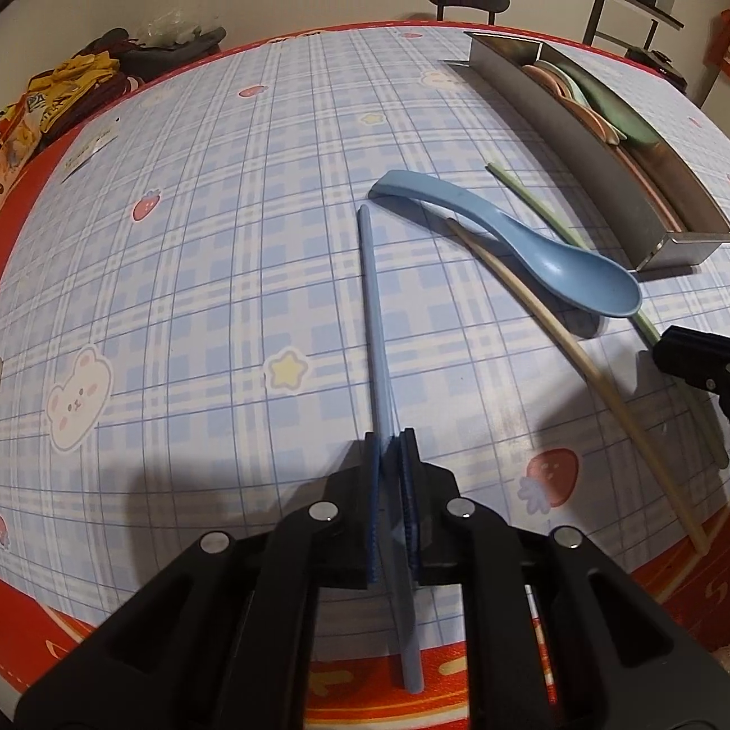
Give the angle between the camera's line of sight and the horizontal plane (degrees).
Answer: 70
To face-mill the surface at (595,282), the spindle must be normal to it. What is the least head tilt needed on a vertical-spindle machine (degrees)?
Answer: 16
